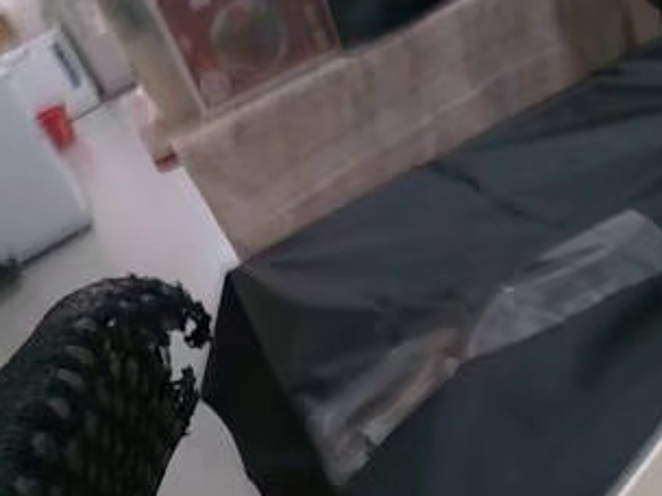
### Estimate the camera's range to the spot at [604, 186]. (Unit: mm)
393 mm

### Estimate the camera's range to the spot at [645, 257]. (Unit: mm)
328 mm

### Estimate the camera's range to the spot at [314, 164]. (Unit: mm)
1059 mm

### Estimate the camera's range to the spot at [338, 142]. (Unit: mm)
1058 mm

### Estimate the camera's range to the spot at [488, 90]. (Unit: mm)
1082 mm

